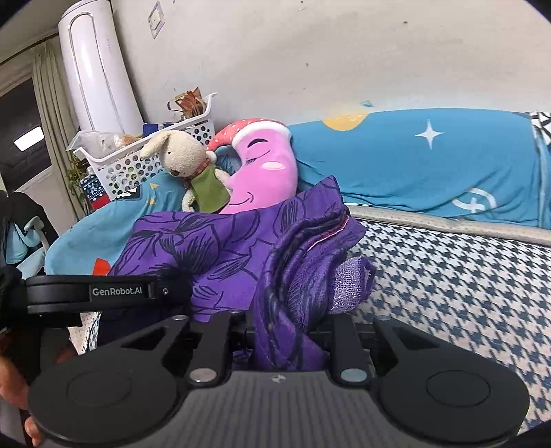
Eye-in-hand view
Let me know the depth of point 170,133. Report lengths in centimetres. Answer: 49.9
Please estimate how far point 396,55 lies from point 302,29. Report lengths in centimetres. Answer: 23.8
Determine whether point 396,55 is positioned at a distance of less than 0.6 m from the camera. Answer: Yes.
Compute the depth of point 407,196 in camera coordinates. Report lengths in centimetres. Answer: 39.7
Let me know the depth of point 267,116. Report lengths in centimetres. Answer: 69.1
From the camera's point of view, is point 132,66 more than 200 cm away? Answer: No.
